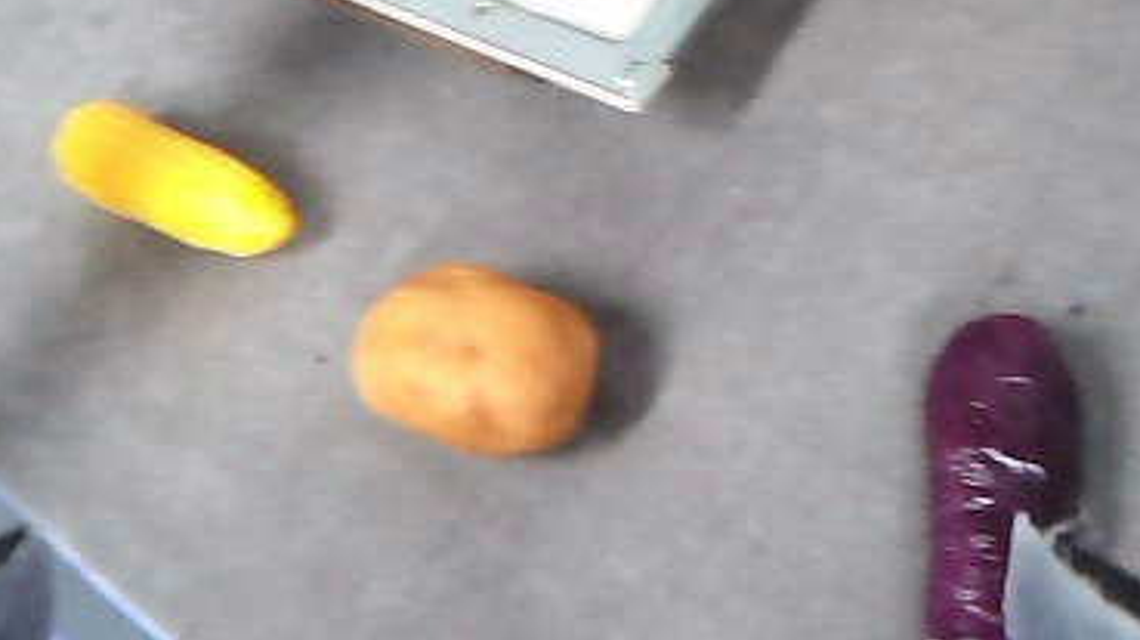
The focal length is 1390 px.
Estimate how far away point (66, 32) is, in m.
0.702
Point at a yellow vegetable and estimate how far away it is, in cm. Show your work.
Position in the image: (143, 171)
Edges: (154, 227), (194, 140)
Size in the image = sqrt((194 - 154)**2 + (227 - 140)**2) = 96 px
True size ~ 4.0 cm
Depth = focal length * true size / size in the image = 1390 * 4.0 / 96 = 57.9 cm
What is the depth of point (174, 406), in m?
0.573
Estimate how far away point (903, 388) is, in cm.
45.1
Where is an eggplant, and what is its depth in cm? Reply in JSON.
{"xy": [1002, 406], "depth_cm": 39.5}
